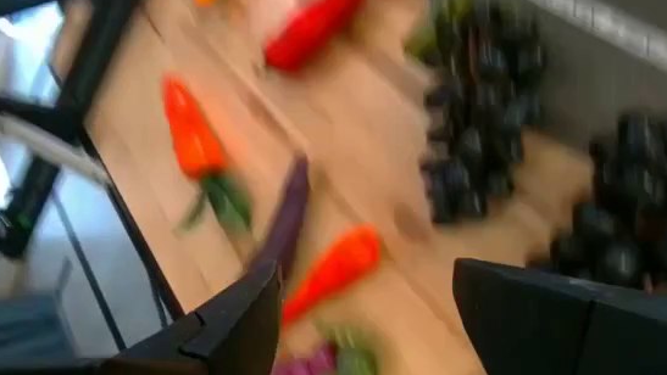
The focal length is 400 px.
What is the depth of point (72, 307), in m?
2.40
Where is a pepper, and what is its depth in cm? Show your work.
Pixel: (323, 17)
Edge pixels: (302, 11), (329, 39)
Apparent size = √((329 − 302)² + (39 − 11)²) = 39 px
Real size ≈ 3.0 cm
Distance from the camera = focal length × real size / apparent size = 400 × 3.0 / 39 = 30.8 cm
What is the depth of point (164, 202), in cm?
45.4
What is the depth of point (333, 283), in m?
0.30
